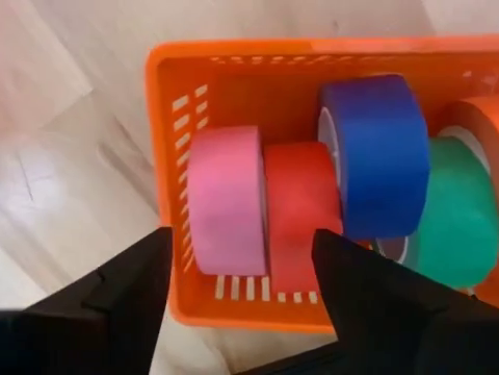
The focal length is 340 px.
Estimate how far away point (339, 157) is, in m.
0.106
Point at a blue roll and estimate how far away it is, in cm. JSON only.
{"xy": [374, 151], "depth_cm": 9.9}
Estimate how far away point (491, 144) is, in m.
0.103
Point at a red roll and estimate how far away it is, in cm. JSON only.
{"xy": [298, 213], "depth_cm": 11.0}
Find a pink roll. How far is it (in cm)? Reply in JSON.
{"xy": [224, 198], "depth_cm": 10.5}
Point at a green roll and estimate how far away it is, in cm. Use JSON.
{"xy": [461, 213], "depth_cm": 10.4}
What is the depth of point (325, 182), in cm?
11.0
